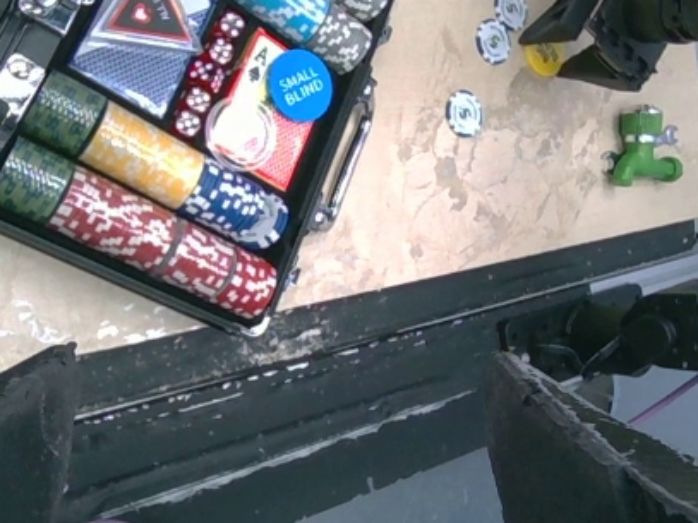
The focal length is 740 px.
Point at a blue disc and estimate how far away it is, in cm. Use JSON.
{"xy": [302, 88], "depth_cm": 50.5}
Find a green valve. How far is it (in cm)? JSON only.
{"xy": [645, 132], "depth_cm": 73.9}
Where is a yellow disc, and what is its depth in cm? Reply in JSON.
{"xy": [544, 62], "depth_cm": 67.8}
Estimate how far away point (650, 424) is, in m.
0.762
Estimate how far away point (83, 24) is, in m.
0.430
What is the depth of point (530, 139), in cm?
67.9
